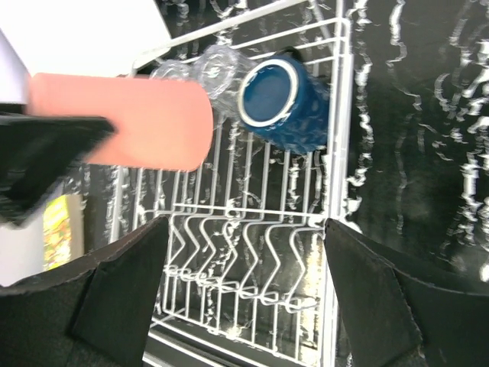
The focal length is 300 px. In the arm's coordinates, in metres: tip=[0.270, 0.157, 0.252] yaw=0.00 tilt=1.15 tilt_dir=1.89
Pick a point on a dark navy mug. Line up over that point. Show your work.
Dark navy mug: at (283, 101)
Going straight down, the gripper lands at: (364, 232)
Error right in the picture ~ -0.038 m
Error up in the picture ~ 0.125 m
Picture right, in the arm's axes = (cos(yaw), sin(yaw)) = (cos(0.00), sin(0.00)) = (1.000, 0.000)
Picture up, in the arm's axes = (-sin(yaw), cos(yaw)) = (0.000, 1.000)
Move = error right * picture right + error up * picture up = -0.038 * (1.000, 0.000) + 0.125 * (0.000, 1.000) = (-0.038, 0.125) m
Target = tip + move = (0.270, 0.157) + (-0.038, 0.125) = (0.232, 0.282) m
Distance to move = sqrt((-0.038)**2 + 0.125**2) = 0.131 m
Lined up before the move (within 0.02 m)? 0.131 >= 0.02, so no
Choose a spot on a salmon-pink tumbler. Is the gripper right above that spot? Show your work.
Salmon-pink tumbler: at (162, 118)
Going straight down, the gripper lands at: (364, 232)
Error right in the picture ~ -0.098 m
Error up in the picture ~ 0.090 m
Picture right, in the arm's axes = (cos(yaw), sin(yaw)) = (cos(0.00), sin(0.00)) = (1.000, 0.000)
Picture up, in the arm's axes = (-sin(yaw), cos(yaw)) = (0.000, 1.000)
Move = error right * picture right + error up * picture up = -0.098 * (1.000, 0.000) + 0.090 * (0.000, 1.000) = (-0.098, 0.090) m
Target = tip + move = (0.270, 0.157) + (-0.098, 0.090) = (0.172, 0.247) m
Distance to move = sqrt((-0.098)**2 + 0.090**2) = 0.133 m
Lined up (within 0.02 m)? 0.133 >= 0.02, so no
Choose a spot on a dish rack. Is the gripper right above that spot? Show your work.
Dish rack: at (245, 278)
Going straight down, the gripper lands at: (364, 232)
Error right in the picture ~ -0.162 m
Error up in the picture ~ -0.060 m
Picture right, in the arm's axes = (cos(yaw), sin(yaw)) = (cos(0.00), sin(0.00)) = (1.000, 0.000)
Picture up, in the arm's axes = (-sin(yaw), cos(yaw)) = (0.000, 1.000)
Move = error right * picture right + error up * picture up = -0.162 * (1.000, 0.000) + (-0.060) * (0.000, 1.000) = (-0.162, -0.060) m
Target = tip + move = (0.270, 0.157) + (-0.162, -0.060) = (0.108, 0.097) m
Distance to move = sqrt((-0.162)**2 + (-0.060)**2) = 0.173 m
Lined up (within 0.02 m)? 0.173 >= 0.02, so no
